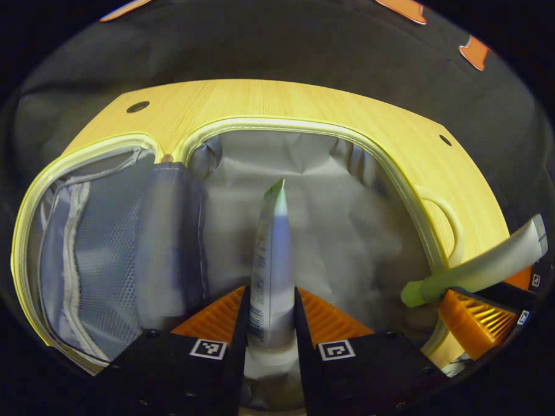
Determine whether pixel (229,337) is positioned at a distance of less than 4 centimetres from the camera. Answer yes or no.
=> No.
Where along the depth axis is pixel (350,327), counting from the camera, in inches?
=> 3.0 inches.
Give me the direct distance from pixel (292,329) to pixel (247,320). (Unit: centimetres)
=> 2.7 centimetres.
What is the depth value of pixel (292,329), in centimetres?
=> 9.4 centimetres.
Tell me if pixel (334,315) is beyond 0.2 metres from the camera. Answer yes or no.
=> No.
